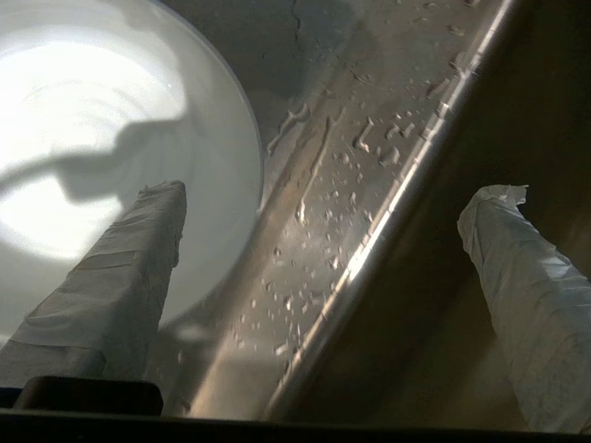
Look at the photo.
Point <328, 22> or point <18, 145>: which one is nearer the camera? The closer one is point <18, 145>.
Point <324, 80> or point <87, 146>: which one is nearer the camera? The closer one is point <87, 146>.
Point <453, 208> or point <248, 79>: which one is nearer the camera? The closer one is point <248, 79>.
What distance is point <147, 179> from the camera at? It's roughly 6.9 inches from the lens.
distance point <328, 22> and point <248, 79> ~1.8 inches
